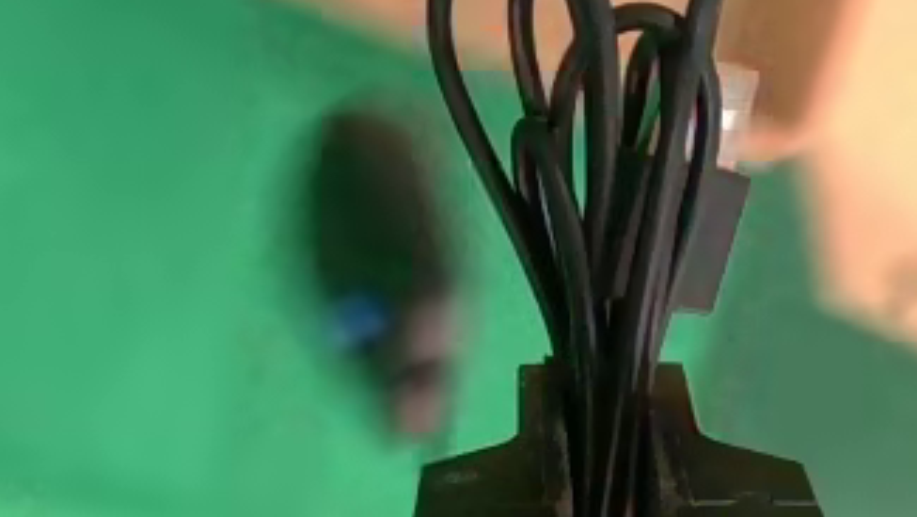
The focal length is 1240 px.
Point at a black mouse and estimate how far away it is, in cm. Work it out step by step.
Location: (379, 230)
Opposite edges: (368, 112), (400, 432)
Apparent size = sqrt((400 - 368)^2 + (432 - 112)^2) = 322 px
Actual size ≈ 10.3 cm
Depth = focal length * actual size / apparent size = 1240 * 10.3 / 322 = 39.7 cm
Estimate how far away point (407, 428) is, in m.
0.41
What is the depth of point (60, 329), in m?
0.36
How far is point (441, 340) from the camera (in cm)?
40.8
